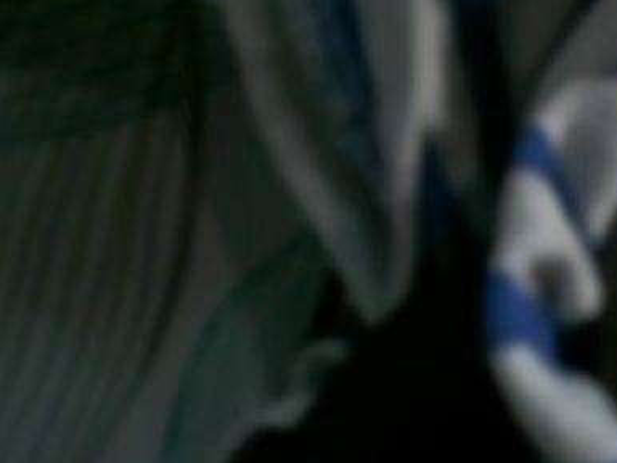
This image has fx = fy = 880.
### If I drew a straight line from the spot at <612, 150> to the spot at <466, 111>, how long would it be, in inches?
about 0.7 in

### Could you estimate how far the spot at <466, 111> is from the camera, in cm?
about 10.1 cm

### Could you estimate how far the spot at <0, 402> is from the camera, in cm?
about 11.8 cm

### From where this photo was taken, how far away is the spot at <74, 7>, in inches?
about 4.2 in

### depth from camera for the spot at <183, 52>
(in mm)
about 107 mm

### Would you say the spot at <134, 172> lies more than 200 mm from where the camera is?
no

